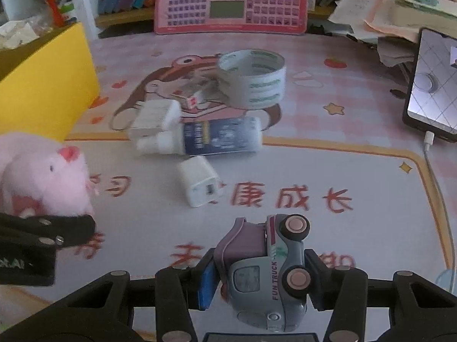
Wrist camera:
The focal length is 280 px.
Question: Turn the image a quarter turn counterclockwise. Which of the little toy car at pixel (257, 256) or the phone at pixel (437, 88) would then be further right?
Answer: the little toy car

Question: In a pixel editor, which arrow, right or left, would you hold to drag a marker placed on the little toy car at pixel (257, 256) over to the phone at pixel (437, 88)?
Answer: right

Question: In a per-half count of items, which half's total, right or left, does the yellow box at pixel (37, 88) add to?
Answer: left

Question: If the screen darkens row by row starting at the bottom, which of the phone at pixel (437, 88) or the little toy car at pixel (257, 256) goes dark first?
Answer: the little toy car

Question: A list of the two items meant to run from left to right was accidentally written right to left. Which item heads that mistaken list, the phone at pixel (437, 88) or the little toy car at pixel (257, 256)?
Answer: the phone

